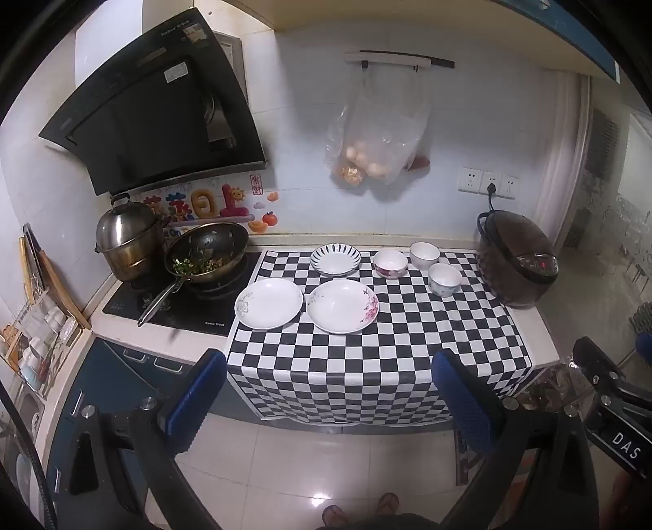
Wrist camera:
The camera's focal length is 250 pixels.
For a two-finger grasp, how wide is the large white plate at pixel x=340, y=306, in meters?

roughly 0.229 meters

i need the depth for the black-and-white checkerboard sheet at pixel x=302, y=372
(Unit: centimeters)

roughly 63.7 centimeters

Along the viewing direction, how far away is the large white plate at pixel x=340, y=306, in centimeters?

roughly 80.7 centimeters

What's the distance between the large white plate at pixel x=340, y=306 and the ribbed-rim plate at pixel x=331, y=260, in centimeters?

roughly 23.9 centimeters

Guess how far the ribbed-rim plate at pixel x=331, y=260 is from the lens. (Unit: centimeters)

roughly 98.1 centimeters

